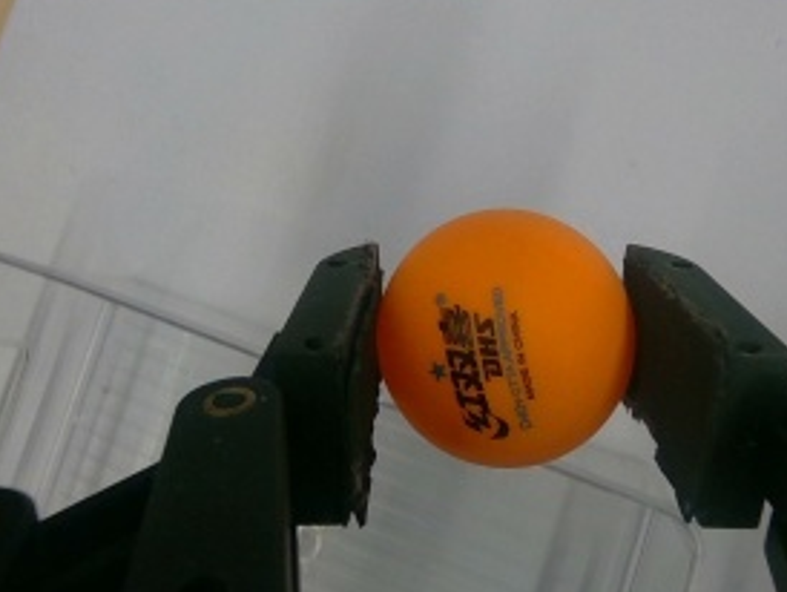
the orange table tennis ball at pixel [504, 323] camera depth - 7.5 cm.
the orange table tennis ball at pixel [504, 323] real width - 3.4 cm.
